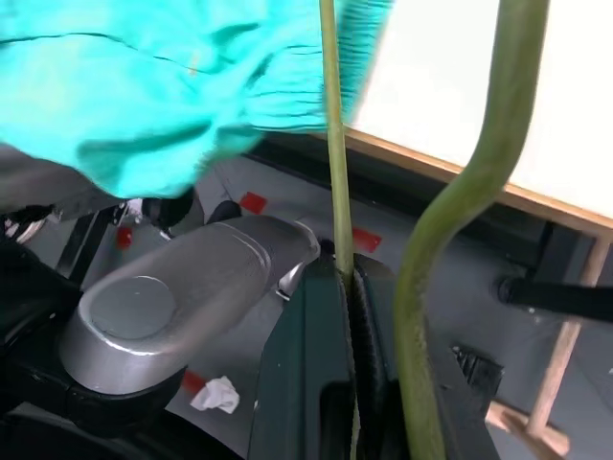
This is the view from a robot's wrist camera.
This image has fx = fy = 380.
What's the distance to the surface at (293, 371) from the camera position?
6 centimeters
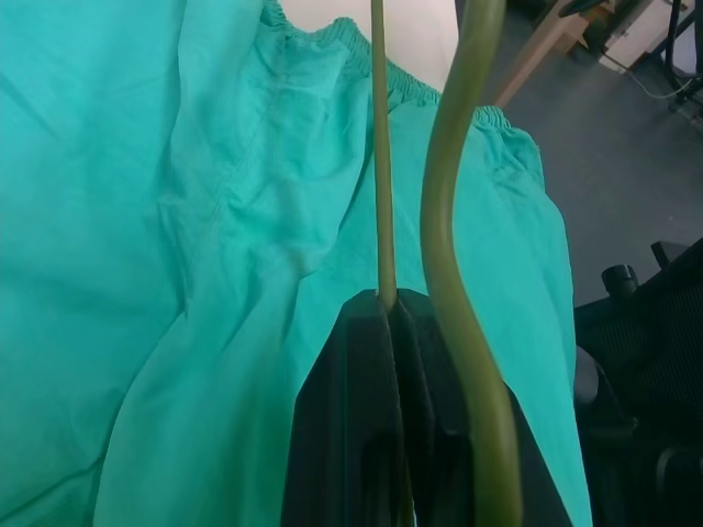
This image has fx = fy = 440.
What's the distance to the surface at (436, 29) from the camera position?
39 centimeters
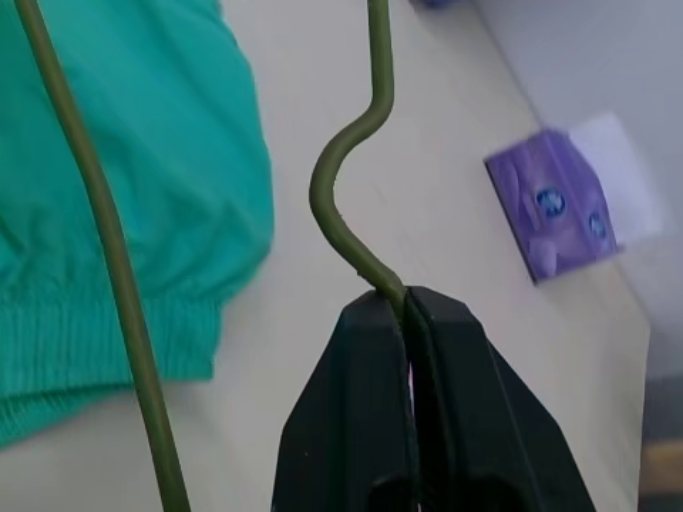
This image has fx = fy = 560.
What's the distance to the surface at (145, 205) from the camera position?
18 centimeters
